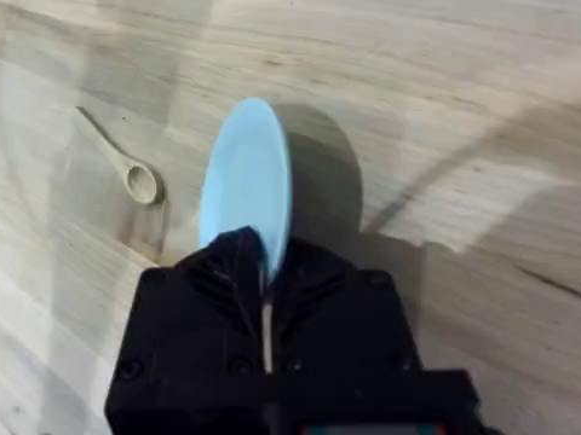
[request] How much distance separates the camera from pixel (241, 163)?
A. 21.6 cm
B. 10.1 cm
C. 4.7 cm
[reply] A
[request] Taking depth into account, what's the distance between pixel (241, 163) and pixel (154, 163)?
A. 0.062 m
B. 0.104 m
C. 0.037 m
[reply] B
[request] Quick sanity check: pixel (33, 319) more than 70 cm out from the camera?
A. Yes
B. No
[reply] B
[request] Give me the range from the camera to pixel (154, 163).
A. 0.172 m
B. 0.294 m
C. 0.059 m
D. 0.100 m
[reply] B
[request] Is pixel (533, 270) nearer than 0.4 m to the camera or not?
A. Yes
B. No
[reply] A
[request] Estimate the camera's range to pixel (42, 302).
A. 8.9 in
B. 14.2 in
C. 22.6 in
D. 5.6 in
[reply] B
